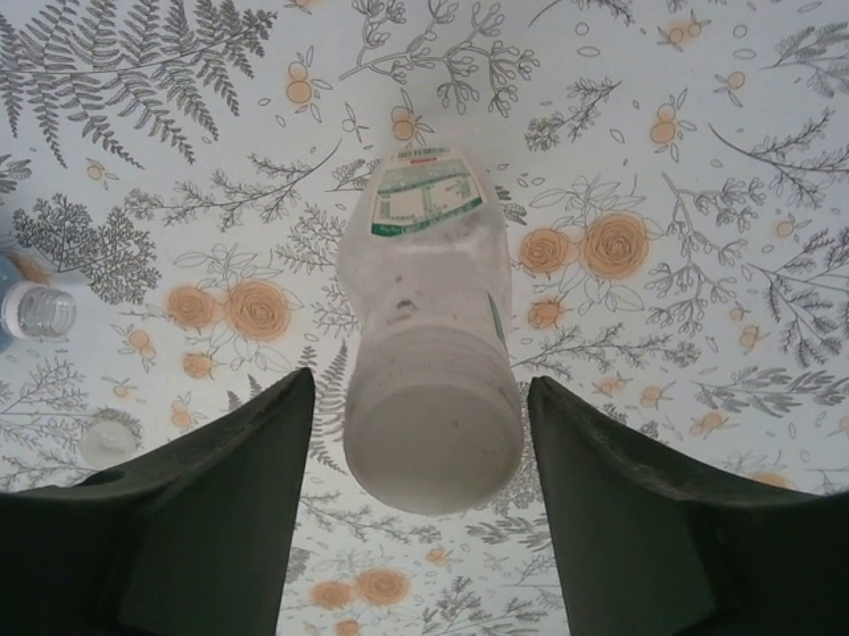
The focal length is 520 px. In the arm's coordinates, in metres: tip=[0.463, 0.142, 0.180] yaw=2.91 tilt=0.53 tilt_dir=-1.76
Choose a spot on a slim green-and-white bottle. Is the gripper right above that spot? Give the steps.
Slim green-and-white bottle: pixel (427, 345)
Spot straight below the gripper: (421, 382)
Gap right in the picture ≈ 0.002 m
Gap up in the picture ≈ 0.019 m
Picture right, in the arm's axes = (cos(yaw), sin(yaw)) = (cos(2.91), sin(2.91)) = (-0.973, 0.230)
Picture up, in the arm's axes = (-sin(yaw), cos(yaw)) = (-0.230, -0.973)
Move = gap right × picture right + gap up × picture up = 0.002 × (-0.973, 0.230) + 0.019 × (-0.230, -0.973) = (-0.006, -0.018) m
New position = tip + move = (0.463, 0.142) + (-0.006, -0.018) = (0.457, 0.124) m
Length of the move = √((-0.006)² + (-0.018)²) = 0.019 m
Lined up (within 0.02 m)? 0.019 < 0.02, so yes
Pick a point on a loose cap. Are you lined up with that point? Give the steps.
Loose cap: pixel (109, 435)
Spot straight below the gripper: (421, 382)
Gap right in the picture ≈ -0.221 m
Gap up in the picture ≈ -0.128 m
Picture right, in the arm's axes = (cos(yaw), sin(yaw)) = (cos(2.91), sin(2.91)) = (-0.973, 0.230)
Picture up, in the arm's axes = (-sin(yaw), cos(yaw)) = (-0.230, -0.973)
Move = gap right × picture right + gap up × picture up = -0.221 × (-0.973, 0.230) + (-0.128) × (-0.230, -0.973) = (0.244, 0.074) m
New position = tip + move = (0.463, 0.142) + (0.244, 0.074) = (0.707, 0.216) m
Length of the move = √(0.244² + 0.074²) = 0.255 m
Lined up (within 0.02 m)? 0.255 ≥ 0.02, so no
